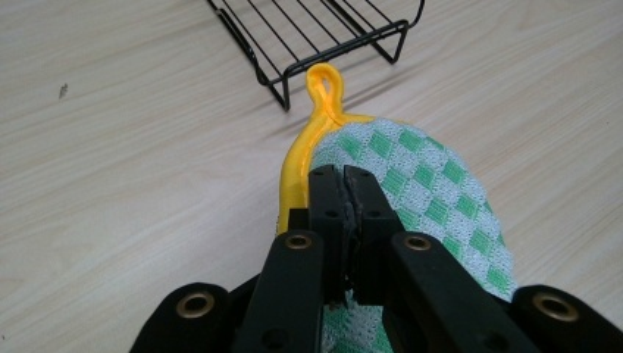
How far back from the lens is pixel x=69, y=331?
17.5 centimetres
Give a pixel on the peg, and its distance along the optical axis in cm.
I'd need a view that shows the peg, and this one doesn't.
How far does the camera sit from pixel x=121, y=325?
17.7 centimetres
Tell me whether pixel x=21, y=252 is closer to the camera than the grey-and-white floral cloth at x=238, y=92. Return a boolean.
I can't spot any grey-and-white floral cloth.
